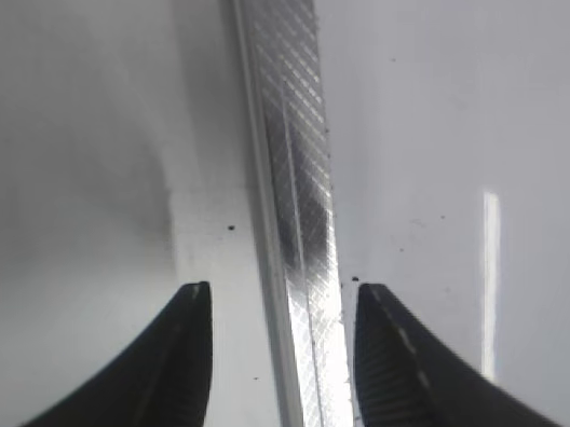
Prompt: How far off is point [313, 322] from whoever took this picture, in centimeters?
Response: 15.8

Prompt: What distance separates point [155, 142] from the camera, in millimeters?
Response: 132

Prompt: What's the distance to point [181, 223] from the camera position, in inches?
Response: 5.5

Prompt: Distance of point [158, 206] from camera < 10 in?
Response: yes

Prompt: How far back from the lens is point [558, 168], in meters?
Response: 0.171

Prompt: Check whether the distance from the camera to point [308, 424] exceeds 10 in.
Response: no

